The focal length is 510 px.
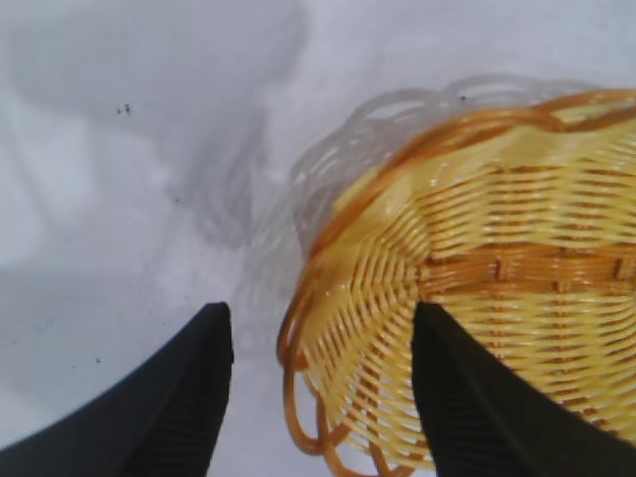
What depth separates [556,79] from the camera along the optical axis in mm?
154

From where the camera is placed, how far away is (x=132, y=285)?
0.169 metres

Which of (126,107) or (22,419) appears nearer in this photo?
(126,107)

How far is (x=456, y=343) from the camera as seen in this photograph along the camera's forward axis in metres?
0.100

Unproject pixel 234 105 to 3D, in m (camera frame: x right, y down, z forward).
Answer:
(-0.027, -0.036, 0.155)

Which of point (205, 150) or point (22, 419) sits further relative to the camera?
point (22, 419)

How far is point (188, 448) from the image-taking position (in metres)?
0.090

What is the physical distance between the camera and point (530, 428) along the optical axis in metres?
0.073

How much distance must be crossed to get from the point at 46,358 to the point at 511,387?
0.153 metres

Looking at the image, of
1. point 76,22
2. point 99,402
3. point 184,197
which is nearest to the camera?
point 99,402

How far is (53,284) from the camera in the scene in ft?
0.541

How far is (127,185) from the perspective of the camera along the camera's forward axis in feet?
0.519

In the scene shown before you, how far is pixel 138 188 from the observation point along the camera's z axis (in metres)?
0.159

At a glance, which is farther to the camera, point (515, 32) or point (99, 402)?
point (515, 32)

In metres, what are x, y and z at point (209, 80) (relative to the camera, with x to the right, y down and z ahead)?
(-0.034, -0.043, 0.152)

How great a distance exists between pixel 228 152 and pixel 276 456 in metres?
0.120

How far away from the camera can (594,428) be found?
0.074 meters

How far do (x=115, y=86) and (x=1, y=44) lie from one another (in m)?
0.030

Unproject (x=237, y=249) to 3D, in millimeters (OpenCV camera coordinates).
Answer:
(-29, 8, 168)

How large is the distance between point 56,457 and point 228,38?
0.388ft

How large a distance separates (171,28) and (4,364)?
4.81 inches

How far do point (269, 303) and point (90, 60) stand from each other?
3.60 inches

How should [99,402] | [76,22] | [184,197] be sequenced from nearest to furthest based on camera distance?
[99,402], [76,22], [184,197]
